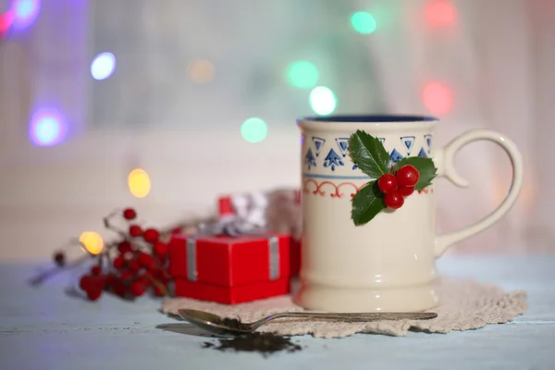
i wonder if the ceramic mug at (389, 236) is wider than 21 centimeters
No.
How long is the metal spoon at (247, 328)? [cm]
14.3 centimeters.
Length of the red gift box at (229, 266)? [cm]
7.6 centimeters.
What would the white lace doily at (450, 311) measure tip to tip? [cm]
22.1 centimeters.
Tell me the distance from the camera to the red gift box at (229, 266). [cm]
74.0 centimeters.
Which is further into the scene, the metal spoon at (247, 328) or the red berry sprig at (123, 262)?
The red berry sprig.
